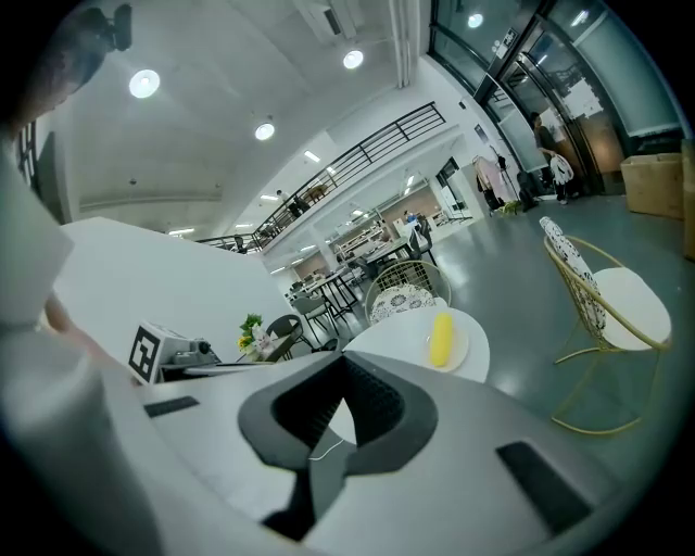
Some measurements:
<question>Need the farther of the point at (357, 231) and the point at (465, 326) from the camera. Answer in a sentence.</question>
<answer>The point at (357, 231) is further away.</answer>
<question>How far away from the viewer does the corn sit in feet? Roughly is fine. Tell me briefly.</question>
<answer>Close to 1 foot.</answer>
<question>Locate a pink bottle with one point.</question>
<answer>This photo doesn't show any pink bottle.</answer>
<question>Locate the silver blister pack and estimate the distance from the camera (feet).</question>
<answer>The camera can't see the silver blister pack from here.</answer>
